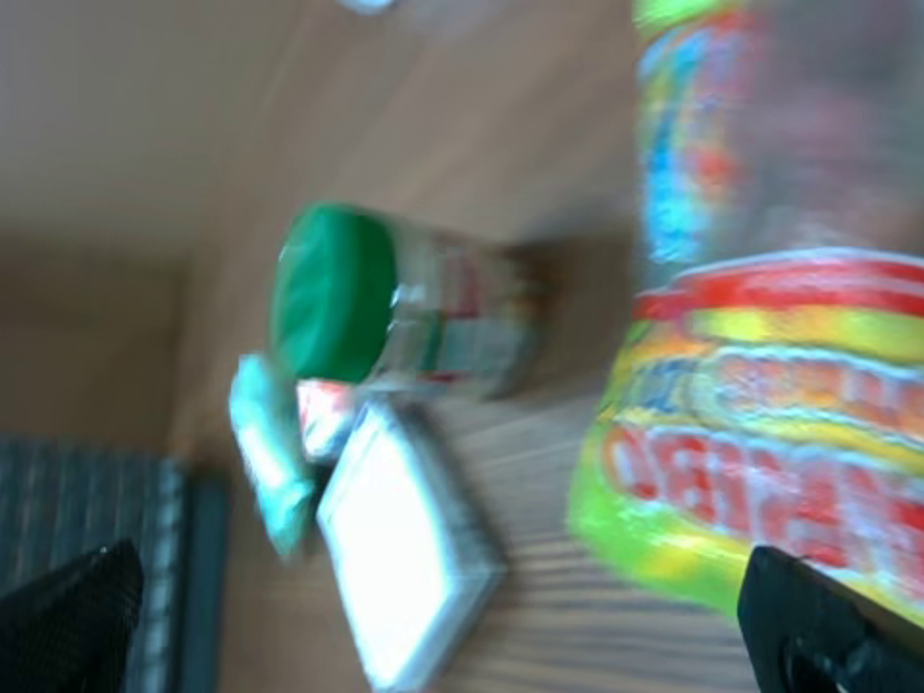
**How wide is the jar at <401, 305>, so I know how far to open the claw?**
~0.058 metres

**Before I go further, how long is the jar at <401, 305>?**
~0.098 metres

